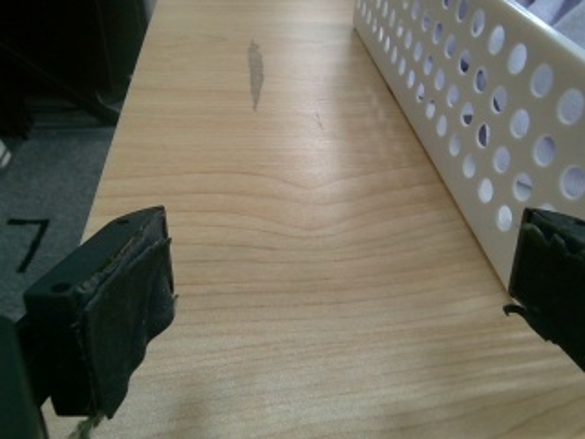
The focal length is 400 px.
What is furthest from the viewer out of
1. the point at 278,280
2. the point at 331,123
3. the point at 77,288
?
the point at 331,123

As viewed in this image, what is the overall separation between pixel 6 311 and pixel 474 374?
0.946 meters

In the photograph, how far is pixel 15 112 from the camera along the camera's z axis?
114.8cm

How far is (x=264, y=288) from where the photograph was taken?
0.140 meters

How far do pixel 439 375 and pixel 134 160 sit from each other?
0.153 m

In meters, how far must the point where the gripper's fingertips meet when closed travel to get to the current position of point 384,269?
0.045

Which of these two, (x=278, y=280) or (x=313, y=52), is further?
(x=313, y=52)

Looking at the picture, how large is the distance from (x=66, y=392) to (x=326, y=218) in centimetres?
11.7

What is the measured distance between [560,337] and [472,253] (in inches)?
3.21

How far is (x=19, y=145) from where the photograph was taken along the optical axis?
116.2 centimetres

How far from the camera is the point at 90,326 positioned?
63 millimetres

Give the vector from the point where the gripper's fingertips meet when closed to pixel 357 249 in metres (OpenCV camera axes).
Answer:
(0.013, 0.005, 0.043)

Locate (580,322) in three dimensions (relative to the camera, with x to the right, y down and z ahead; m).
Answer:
(0.055, 0.020, 0.074)

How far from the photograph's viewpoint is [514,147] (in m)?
0.132

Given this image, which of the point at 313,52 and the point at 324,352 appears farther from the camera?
the point at 313,52

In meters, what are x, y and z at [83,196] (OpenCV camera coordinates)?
(-0.548, -0.060, 1.042)

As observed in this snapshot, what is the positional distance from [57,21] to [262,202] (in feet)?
4.305

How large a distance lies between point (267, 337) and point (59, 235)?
3.255 ft

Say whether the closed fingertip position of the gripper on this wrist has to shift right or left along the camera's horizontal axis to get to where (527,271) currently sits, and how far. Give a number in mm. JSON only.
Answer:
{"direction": "right", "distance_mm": 40}

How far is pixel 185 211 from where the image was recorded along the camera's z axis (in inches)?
6.41

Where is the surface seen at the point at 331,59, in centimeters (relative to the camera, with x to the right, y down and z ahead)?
(2.7, -11.1, 27.3)

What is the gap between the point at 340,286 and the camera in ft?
0.467

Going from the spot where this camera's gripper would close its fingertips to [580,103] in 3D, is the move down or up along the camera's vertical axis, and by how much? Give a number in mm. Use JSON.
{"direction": "up", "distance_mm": 37}

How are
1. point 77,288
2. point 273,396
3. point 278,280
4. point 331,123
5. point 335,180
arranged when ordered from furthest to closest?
point 331,123
point 335,180
point 278,280
point 273,396
point 77,288

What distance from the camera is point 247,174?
181 millimetres

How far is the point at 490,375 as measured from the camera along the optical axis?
4.84 inches

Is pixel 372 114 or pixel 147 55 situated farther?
pixel 147 55
